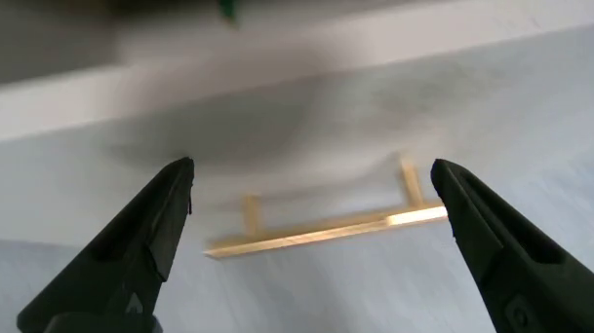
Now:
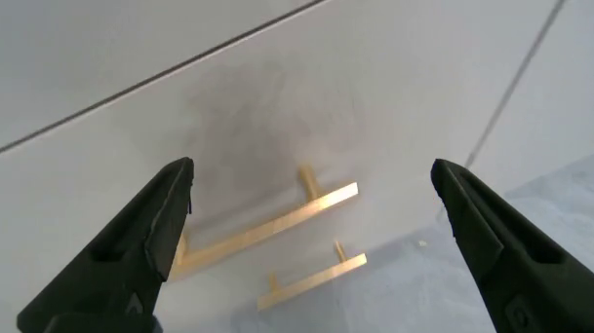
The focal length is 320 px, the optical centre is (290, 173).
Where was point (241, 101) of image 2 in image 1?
out of view
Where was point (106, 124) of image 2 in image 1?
out of view
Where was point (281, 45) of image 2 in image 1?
out of view
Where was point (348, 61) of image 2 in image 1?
out of view
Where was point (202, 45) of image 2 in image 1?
out of view
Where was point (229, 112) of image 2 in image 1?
out of view
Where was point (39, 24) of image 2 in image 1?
out of view
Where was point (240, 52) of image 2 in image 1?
out of view
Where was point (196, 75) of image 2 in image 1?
out of view
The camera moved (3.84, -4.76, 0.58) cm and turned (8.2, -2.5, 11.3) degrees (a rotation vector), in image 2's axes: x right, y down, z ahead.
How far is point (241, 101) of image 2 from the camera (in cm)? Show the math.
Same point in image 1: out of view, so can't triangulate
Depth: about 17.5 cm
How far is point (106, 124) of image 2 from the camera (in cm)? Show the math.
Same point in image 1: out of view, so can't triangulate
Depth: about 15.4 cm
